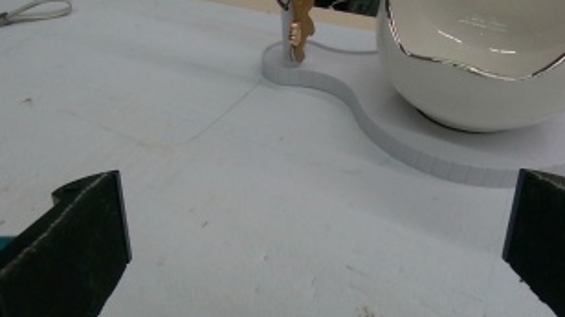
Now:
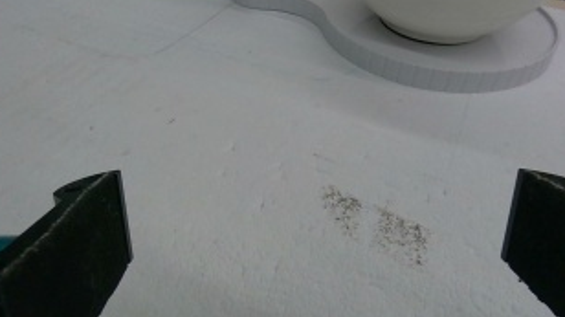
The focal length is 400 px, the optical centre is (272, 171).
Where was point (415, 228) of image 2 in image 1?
out of view
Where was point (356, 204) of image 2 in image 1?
out of view
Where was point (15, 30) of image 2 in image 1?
[58, 114]
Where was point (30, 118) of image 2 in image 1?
hidden
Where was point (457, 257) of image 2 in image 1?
out of view
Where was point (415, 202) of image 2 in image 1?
out of view
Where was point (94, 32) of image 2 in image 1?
[131, 115]
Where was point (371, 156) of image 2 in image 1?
[406, 269]
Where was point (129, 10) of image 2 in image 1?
[164, 89]
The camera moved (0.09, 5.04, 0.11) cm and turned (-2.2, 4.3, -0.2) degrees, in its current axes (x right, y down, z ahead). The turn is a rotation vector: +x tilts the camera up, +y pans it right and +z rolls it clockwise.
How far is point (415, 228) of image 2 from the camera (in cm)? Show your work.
In image 1: out of view, so can't triangulate
Depth by eye ≈ 17.7 cm
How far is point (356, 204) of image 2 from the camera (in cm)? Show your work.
In image 1: out of view, so can't triangulate
Depth by eye ≈ 18.6 cm
